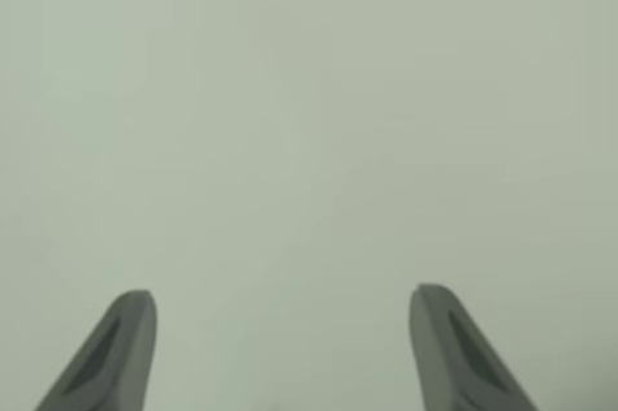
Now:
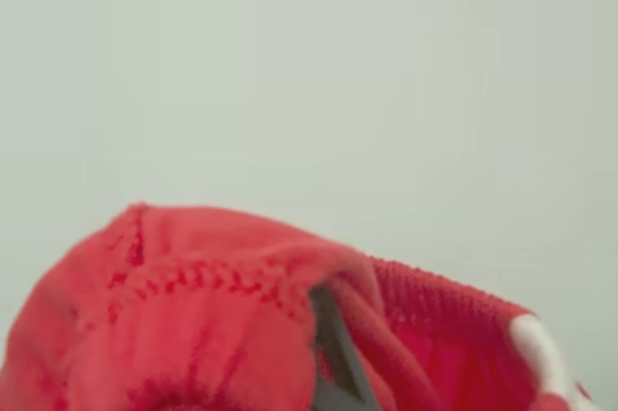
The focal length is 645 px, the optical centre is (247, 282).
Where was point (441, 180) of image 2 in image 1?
[304, 51]
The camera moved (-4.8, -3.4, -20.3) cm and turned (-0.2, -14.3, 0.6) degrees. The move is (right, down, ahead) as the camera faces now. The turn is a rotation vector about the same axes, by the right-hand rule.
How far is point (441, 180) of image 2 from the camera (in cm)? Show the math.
Same point in image 1: (304, 51)
Lens distortion: small
Corrected for the turn = (304, 51) rotated by (0.2, 14.3, -0.6) degrees = (471, 34)
Parallax in y = 34 − 180 = -146 px
Pixels from centre = 34 − 282 = -248 px
Depth = (focal length × move down − pixels from centre × move ahead) ÷ parallax = (645 × (-3.4) − (-248) × (-20.3)) ÷ (-146) = (-2193 − 5034.4) ÷ (-146) = -7227.4 ÷ (-146) = 49.5 cm
